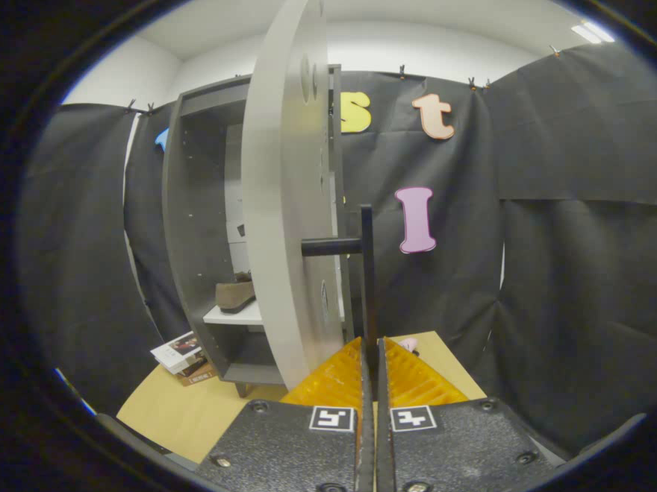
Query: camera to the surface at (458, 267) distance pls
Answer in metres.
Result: 0.949 metres
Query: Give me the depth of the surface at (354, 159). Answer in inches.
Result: 35.1 inches
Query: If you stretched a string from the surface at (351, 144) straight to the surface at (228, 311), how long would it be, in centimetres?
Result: 80.5 centimetres
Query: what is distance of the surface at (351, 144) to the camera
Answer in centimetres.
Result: 88.0 centimetres
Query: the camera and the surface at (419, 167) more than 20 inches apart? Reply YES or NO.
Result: YES
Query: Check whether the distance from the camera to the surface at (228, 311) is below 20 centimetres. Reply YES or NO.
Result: NO
